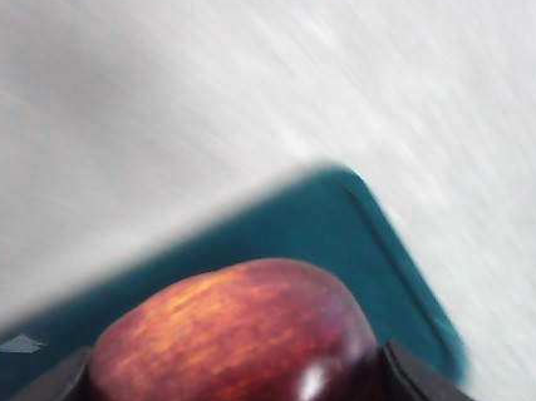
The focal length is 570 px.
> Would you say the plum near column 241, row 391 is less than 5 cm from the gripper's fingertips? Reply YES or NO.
YES
